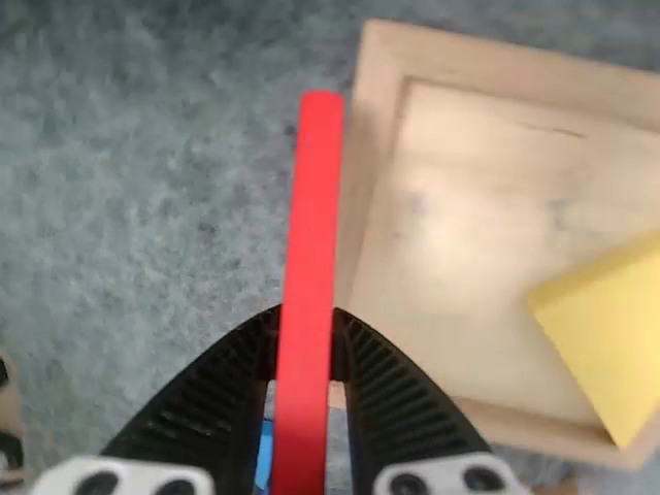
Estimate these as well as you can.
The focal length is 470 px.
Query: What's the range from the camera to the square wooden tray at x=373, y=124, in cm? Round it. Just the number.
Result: 12
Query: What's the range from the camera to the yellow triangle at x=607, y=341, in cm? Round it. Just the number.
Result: 14
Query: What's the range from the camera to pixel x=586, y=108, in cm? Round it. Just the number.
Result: 11
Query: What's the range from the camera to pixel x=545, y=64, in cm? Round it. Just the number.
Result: 11
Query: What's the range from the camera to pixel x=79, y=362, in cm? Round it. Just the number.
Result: 18
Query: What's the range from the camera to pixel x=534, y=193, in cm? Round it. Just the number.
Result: 13
